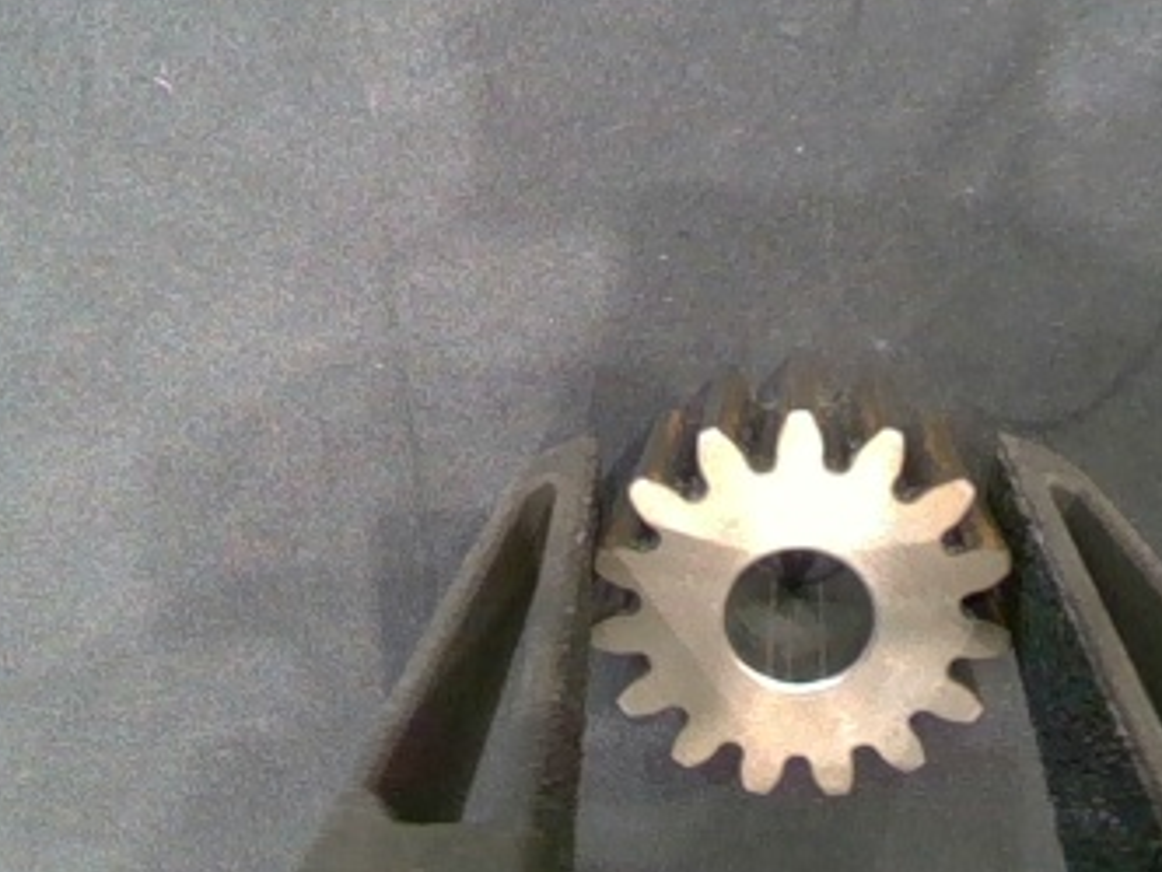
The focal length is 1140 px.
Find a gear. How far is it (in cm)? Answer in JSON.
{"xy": [799, 628], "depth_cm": 12.4}
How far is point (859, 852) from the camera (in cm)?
15.0
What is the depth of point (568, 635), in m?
0.091
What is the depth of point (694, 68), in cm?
11.5
